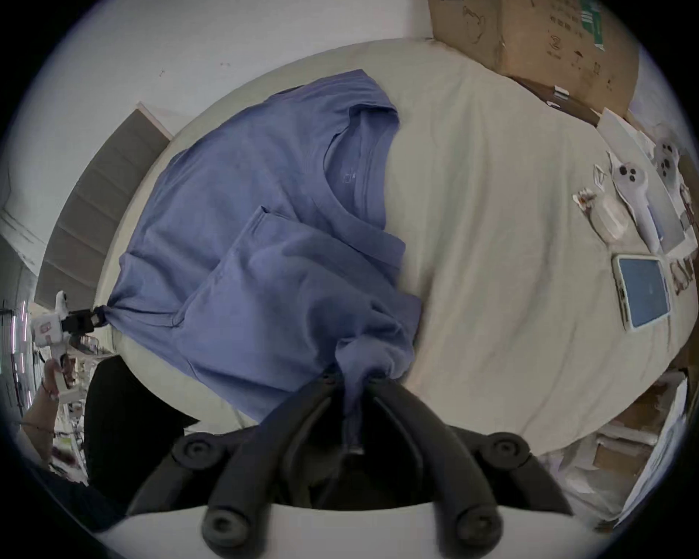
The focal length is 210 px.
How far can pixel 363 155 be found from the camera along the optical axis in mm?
184

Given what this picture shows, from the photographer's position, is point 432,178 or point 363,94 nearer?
point 432,178

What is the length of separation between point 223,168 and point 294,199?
17.1 centimetres

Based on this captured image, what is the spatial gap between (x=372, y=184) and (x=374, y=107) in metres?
0.14

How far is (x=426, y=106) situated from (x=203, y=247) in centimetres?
33.6

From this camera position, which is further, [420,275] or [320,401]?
[420,275]

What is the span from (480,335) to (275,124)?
358mm

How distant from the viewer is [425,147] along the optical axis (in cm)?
17.3

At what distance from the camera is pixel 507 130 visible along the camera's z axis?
0.517ft

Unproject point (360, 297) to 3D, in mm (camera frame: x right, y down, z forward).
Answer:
(6, 11, 129)

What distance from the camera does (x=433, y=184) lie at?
156mm

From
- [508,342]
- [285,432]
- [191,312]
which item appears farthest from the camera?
[191,312]

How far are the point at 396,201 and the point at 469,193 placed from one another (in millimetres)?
63

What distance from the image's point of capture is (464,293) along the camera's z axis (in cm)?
12.7

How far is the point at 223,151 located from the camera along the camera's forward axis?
0.27 metres

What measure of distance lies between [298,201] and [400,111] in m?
0.18

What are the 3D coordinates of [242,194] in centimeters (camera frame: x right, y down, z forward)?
(-12.9, -10.3, 21.9)

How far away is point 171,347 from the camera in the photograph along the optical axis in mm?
198

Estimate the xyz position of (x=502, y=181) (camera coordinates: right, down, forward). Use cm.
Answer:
(13.5, -8.7, 14.1)

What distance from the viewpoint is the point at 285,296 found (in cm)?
15.4

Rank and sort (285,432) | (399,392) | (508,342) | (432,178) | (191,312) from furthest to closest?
(191,312) → (432,178) → (508,342) → (399,392) → (285,432)

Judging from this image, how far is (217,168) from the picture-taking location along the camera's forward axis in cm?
25.3

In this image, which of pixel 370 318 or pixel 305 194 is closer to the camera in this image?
pixel 370 318
